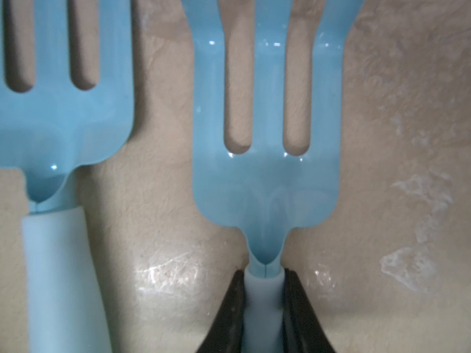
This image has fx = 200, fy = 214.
[request] In the tool frame, what's the up-or-down component of the offset to the light blue hand fork seen at (266, 188) from the tool axis?
[a] up 4.0 centimetres
[b] down 4.0 centimetres
[reply] a
[request] Report the distance the light blue hand fork seen at (266, 188) lies ahead of the fingertips along the gripper's heading. (Unit: centimeters)
[reply] 1.8 centimetres
